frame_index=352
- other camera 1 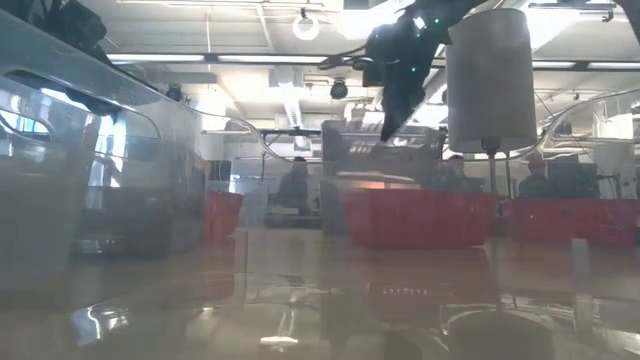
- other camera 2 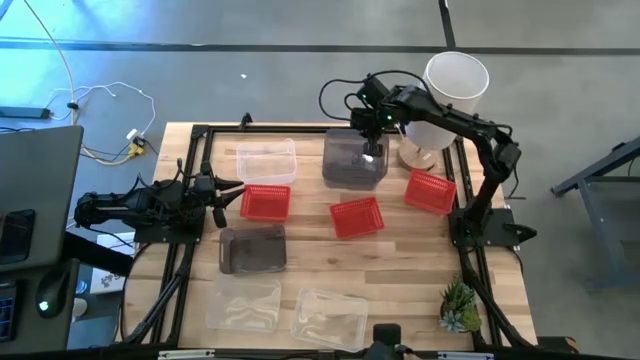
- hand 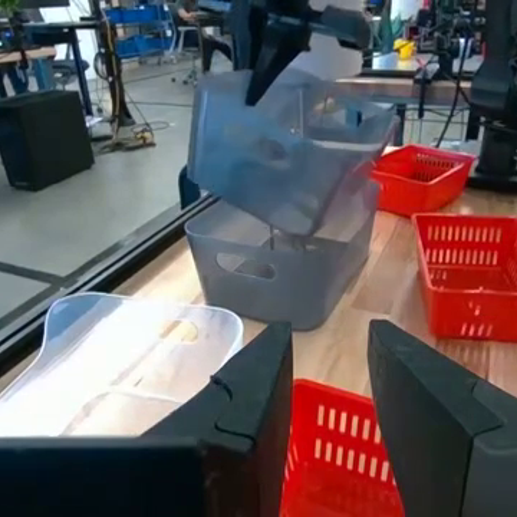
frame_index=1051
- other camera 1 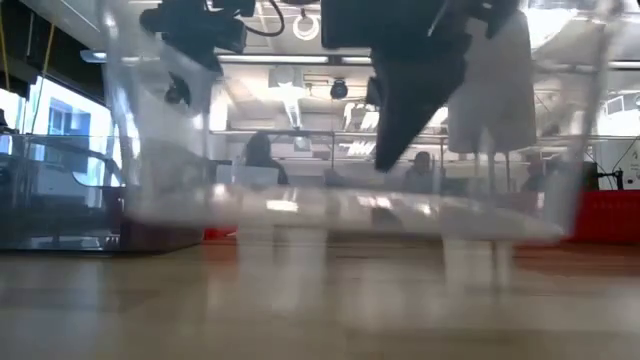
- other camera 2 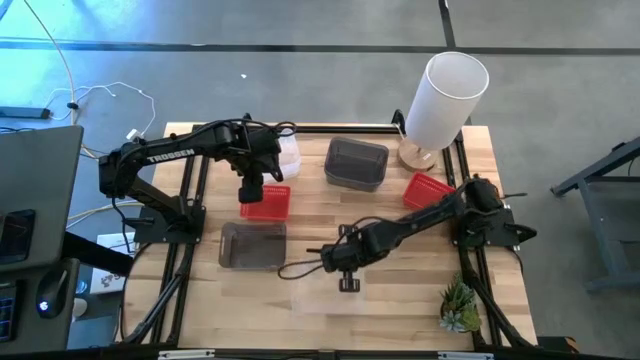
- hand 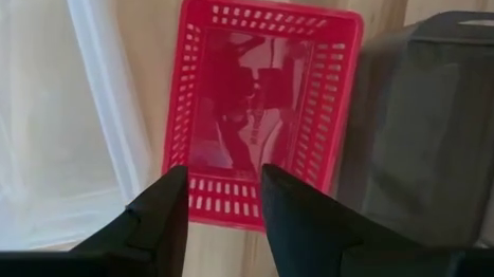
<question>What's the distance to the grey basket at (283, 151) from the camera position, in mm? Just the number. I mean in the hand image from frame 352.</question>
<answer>338</answer>
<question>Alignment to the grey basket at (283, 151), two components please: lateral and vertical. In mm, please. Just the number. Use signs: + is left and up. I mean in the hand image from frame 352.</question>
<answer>(18, 16)</answer>
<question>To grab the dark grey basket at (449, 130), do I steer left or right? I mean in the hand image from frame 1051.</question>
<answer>right</answer>
